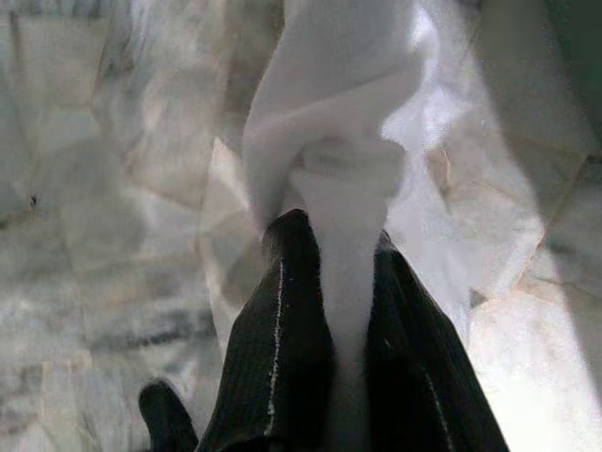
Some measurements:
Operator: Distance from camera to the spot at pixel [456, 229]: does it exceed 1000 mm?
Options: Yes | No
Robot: No
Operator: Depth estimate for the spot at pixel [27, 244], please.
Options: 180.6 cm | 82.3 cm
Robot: 82.3 cm
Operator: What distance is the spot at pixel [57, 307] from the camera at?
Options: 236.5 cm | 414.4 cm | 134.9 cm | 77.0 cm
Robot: 77.0 cm
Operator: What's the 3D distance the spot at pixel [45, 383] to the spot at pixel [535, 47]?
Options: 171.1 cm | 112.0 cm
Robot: 112.0 cm
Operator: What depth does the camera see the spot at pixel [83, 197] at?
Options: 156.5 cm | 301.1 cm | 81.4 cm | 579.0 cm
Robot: 81.4 cm
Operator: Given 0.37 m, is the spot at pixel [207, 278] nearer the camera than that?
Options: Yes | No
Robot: No
